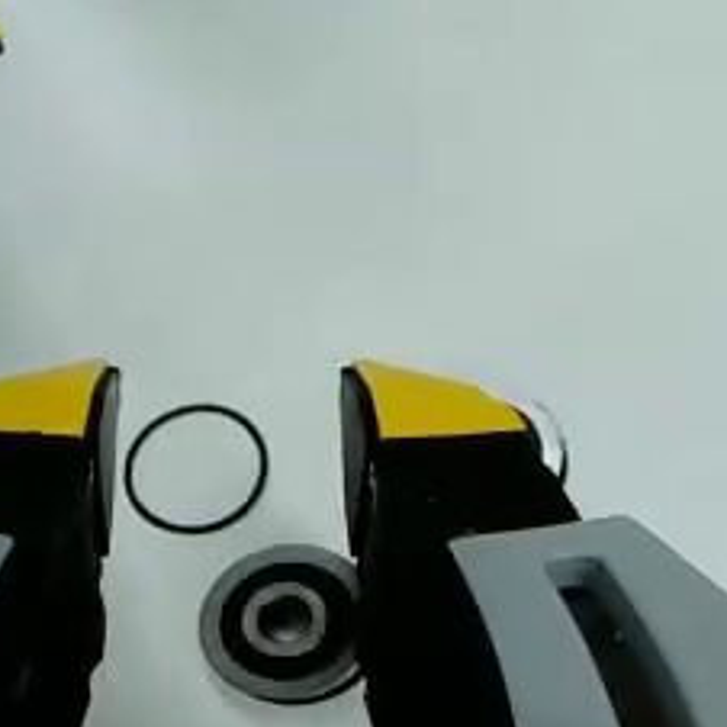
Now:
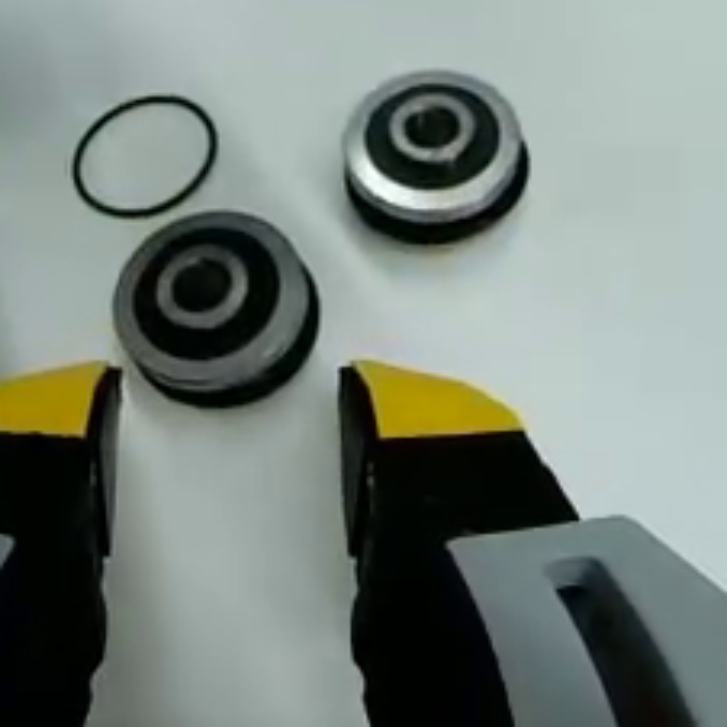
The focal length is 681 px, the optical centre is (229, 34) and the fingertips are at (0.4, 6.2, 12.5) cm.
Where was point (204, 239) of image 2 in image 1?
[283, 575]
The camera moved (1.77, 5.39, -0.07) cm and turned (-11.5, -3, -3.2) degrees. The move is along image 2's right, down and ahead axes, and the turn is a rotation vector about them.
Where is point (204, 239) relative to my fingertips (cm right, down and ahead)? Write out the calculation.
Same point in image 1: (283, 575)
Lens distortion: too large to triangulate
Estimated depth: about 14.3 cm
Right of the camera: about -0.6 cm
Down from the camera: about 4.5 cm
From the fingertips = (right, down, depth) - fingertips = (-0.6, 4.5, 14.3) - (0.4, 6.2, 12.5) = (-1.0, -1.7, 1.8) cm
If I closed now, would that point be between the fingertips? no
